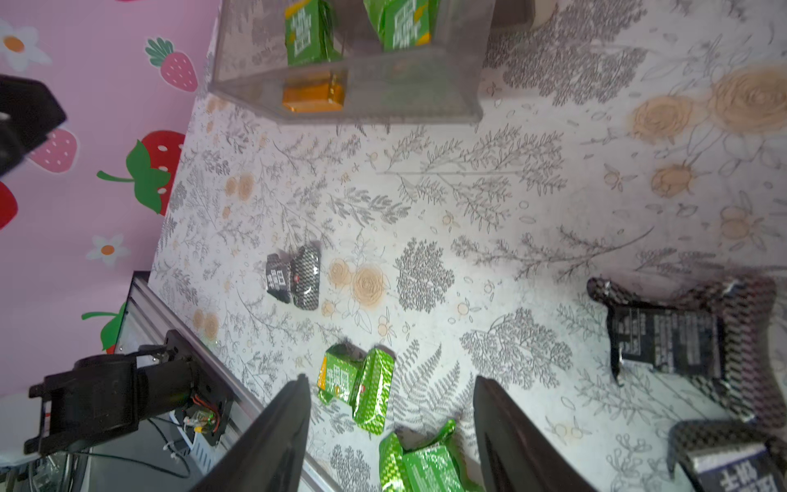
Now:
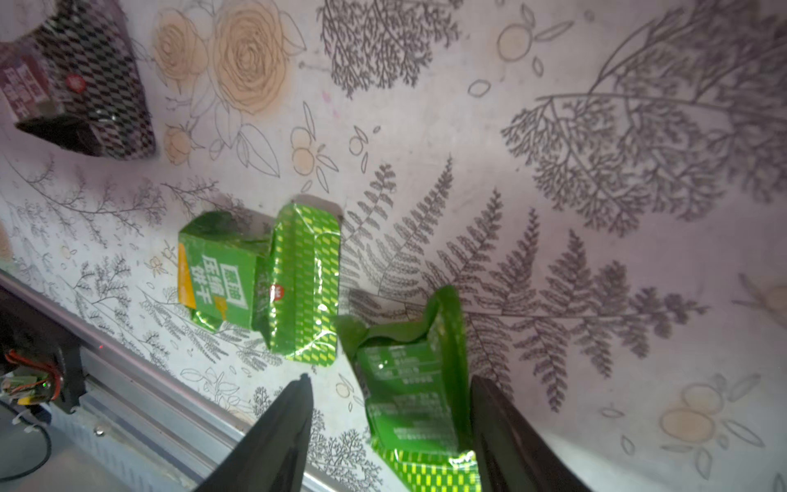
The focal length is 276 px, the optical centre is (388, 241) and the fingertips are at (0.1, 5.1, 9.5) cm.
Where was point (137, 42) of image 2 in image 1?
[323, 266]
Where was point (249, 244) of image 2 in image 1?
[353, 362]
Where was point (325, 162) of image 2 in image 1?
[391, 332]
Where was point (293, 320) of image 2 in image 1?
[365, 405]
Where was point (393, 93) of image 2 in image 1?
[421, 313]
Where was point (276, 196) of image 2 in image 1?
[368, 342]
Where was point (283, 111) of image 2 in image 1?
[377, 308]
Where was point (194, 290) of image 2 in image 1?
[326, 380]
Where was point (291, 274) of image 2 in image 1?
[369, 381]
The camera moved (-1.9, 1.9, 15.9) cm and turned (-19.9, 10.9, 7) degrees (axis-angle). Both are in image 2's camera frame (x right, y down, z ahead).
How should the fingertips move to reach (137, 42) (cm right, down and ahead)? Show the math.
Same point in image 1: (323, 266)
Lens distortion: small, but non-square pixels can throw off triangulation
Estimated depth ≈ 12.9 cm
Right of the camera ≈ -11.7 cm
Down from the camera ≈ -8.7 cm
From the fingertips = (right, down, depth) − fingertips = (-11.7, -8.7, 12.9) − (0.1, 5.1, 9.5) = (-11.8, -13.8, 3.4) cm
Would closing now pinch that exact spot? no
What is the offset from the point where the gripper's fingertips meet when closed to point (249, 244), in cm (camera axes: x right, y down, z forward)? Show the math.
Same point in image 1: (353, 362)
Lens distortion: small
Corrected for the turn = (353, 362) rotated by (19.9, -10.9, -7) degrees = (312, 268)
Shift in x = 312 − 249 = 63 px
Pixels from centre = 312 − 388 = -76 px
Depth = (focal length × move right − pixels from centre × move ahead) ÷ shift = (276 × (-1.9) − (-76) × 15.9) ÷ 63 = (-524.4 − (-1208.4)) ÷ 63 = 684 ÷ 63 = 10.9 cm
Right of the camera = (x − centre x) × depth ÷ focal length = (249 − 388) × 10.9 ÷ 276 = -5.5 cm
Down from the camera = (y − centre y) × depth ÷ focal length = (244 − 241) × 10.9 ÷ 276 = 0.1 cm
From the fingertips = (right, down, depth) − fingertips = (-5.5, 0.1, 10.9) − (0.1, 5.1, 9.5) = (-5.6, -5.0, 1.4) cm
Would closing now pinch that exact spot? no
